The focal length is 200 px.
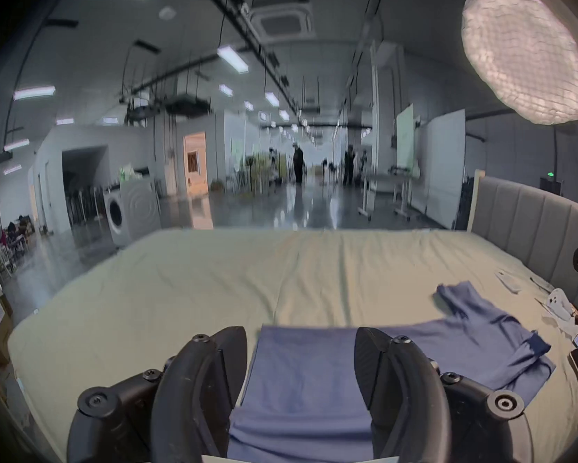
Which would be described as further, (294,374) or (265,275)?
(265,275)

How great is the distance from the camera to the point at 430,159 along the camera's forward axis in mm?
2721

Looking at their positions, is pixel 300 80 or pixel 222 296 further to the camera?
pixel 300 80

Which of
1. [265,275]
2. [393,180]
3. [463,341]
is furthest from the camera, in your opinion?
[393,180]

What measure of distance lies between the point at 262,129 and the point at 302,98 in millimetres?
1930

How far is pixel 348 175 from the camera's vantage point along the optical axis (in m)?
6.43

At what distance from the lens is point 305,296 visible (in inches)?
18.69

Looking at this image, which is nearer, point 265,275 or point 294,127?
point 265,275

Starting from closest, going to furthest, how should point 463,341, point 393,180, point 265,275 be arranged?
point 463,341
point 265,275
point 393,180

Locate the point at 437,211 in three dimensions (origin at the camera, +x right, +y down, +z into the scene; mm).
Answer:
(2376, -354, 2598)

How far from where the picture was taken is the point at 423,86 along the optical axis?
4.69 meters

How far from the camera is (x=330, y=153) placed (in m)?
6.73

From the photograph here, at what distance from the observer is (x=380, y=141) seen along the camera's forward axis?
16.088ft

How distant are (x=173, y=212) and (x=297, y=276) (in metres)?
4.71

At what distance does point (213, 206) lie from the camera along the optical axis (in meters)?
4.48

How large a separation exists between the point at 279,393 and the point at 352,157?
7.00 meters

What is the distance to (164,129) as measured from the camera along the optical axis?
5.71 m

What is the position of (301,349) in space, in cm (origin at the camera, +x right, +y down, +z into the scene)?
(2.1, 21.6, 32.1)

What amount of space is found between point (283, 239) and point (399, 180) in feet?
9.59

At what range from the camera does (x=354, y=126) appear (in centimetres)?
624.1

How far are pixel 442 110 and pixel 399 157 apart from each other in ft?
14.36

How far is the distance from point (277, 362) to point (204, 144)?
759.8 cm

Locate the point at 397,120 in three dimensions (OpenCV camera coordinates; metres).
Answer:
(2.396, -2.545, 3.576)
